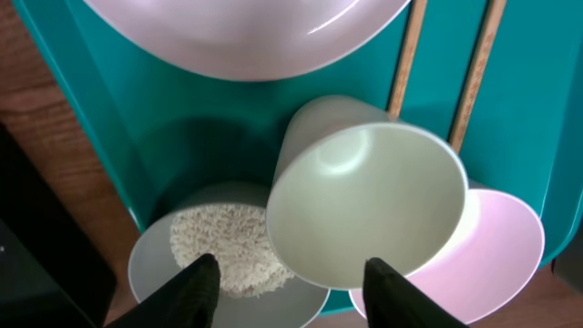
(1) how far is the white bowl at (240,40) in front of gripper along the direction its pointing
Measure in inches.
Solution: 3.9 inches
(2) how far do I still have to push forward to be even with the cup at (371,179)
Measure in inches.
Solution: 3.3 inches
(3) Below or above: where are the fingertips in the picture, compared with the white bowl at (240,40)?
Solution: below
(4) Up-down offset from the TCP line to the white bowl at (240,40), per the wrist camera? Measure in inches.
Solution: 2.5 inches up
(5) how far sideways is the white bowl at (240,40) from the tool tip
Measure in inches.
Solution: 1.1 inches left
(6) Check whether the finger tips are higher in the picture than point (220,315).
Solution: yes
